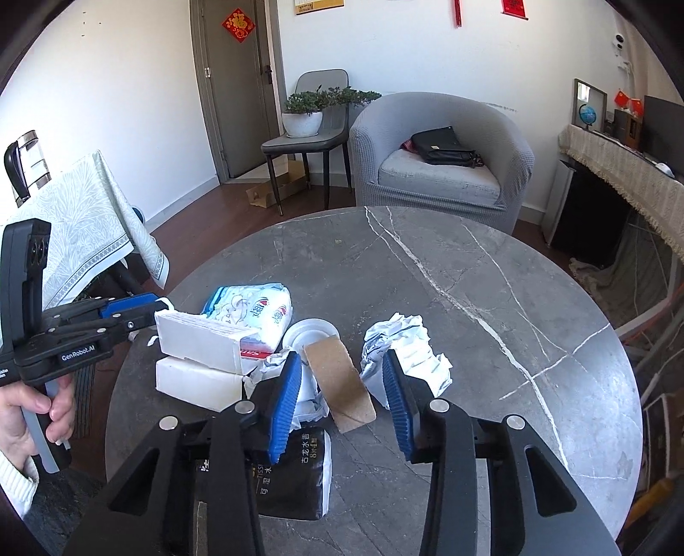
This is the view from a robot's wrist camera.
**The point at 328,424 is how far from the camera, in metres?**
0.144 metres

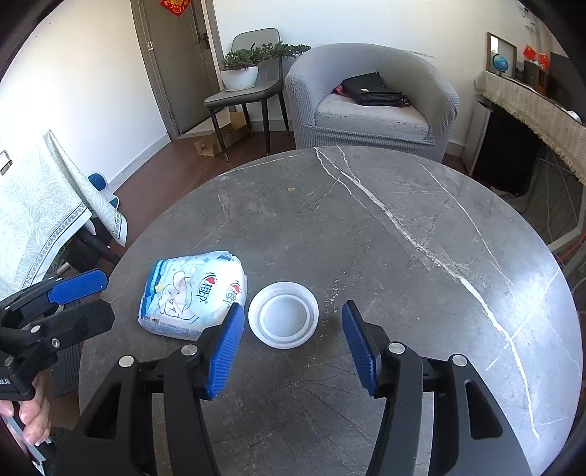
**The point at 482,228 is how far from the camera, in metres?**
0.155 metres

